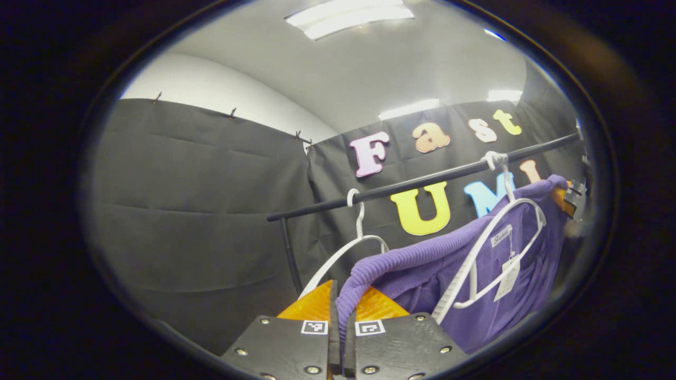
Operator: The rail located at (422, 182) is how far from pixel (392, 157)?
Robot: Approximately 96.7 centimetres.
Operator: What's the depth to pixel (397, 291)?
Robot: It's roughly 12.8 centimetres from the lens.
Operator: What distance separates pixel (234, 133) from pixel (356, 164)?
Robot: Roughly 97.2 centimetres.
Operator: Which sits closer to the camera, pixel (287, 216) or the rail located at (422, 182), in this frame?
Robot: Going with the rail located at (422, 182).
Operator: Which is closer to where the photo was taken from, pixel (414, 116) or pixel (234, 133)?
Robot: Pixel (234, 133) is nearer.
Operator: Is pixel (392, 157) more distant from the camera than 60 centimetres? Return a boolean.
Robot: true
